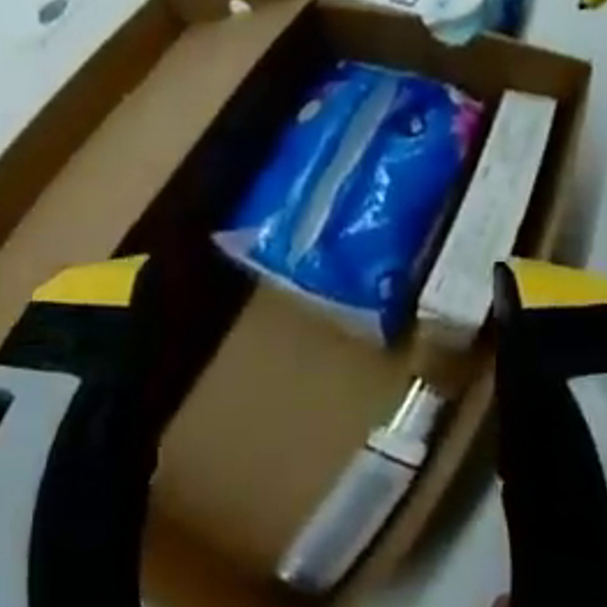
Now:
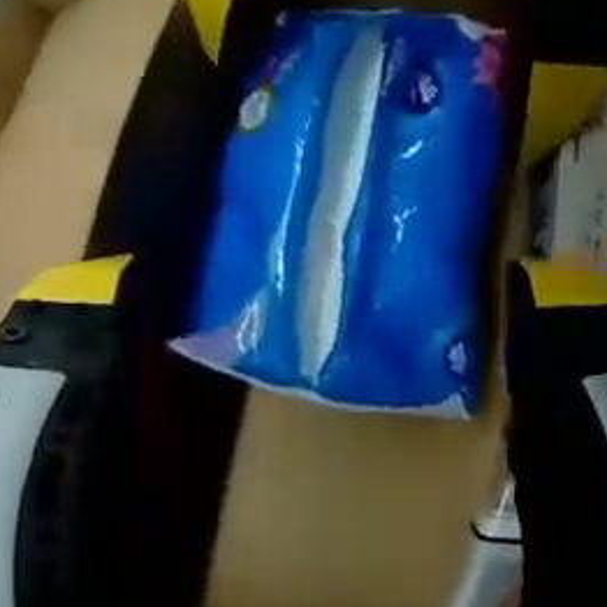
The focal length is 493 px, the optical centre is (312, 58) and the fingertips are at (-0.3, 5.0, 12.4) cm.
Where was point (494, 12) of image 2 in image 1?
[477, 90]
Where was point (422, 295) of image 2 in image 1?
[374, 236]
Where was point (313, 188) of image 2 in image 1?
[329, 161]
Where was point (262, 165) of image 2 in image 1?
[303, 141]
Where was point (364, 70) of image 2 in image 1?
[380, 103]
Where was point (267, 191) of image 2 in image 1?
[301, 155]
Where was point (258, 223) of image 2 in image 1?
[292, 172]
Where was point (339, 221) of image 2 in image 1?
[337, 182]
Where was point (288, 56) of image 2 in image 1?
[338, 85]
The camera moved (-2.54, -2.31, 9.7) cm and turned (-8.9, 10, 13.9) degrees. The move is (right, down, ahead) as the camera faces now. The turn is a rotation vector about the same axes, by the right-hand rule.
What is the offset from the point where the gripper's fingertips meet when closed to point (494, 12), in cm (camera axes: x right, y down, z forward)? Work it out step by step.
Same point in image 1: (477, 90)
Lens distortion: small
Corrected for the turn = (477, 90) rotated by (8.9, -10, -13.9) degrees = (381, -15)
Shift in x = 381 - 494 = -113 px
Pixels from centre = 381 - 312 = 69 px
Depth = (focal length × move right - pixels from centre × move ahead) / shift = (493 × (-2.54) - 69 × 9.7) / (-113) = (-1252.22 - 669.3) / (-113) = -1921.52 / (-113) = 17.0 cm
Right of the camera ≈ 6.6 cm
Down from the camera ≈ -1.7 cm
Offset = (right, down, depth) - fingertips = (6.6, -1.7, 17.0) - (-0.3, 5.0, 12.4) = (6.9, -6.7, 4.6) cm
Between the fingers? no
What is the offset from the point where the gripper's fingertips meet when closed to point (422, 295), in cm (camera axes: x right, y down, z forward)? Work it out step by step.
Same point in image 1: (374, 236)
Lens distortion: noticeable, but triangulation still works here
Corrected for the turn = (374, 236) rotated by (8.9, -10, -13.9) degrees = (317, 144)
Shift in y = 144 - 295 = -151 px
Pixels from centre = 144 - 58 = 86 px
Depth = (focal length × move down - pixels from centre × move ahead) / shift = (493 × (-2.31) - 86 × 9.7) / (-151) = (-1138.83 - 834.2) / (-151) = -1973.03 / (-151) = 13.1 cm
Right of the camera ≈ 3.2 cm
Down from the camera ≈ 7.1 cm
Offset = (right, down, depth) - fingertips = (3.2, 7.1, 13.1) - (-0.3, 5.0, 12.4) = (3.5, 2.1, 0.7) cm
Between the fingers? no
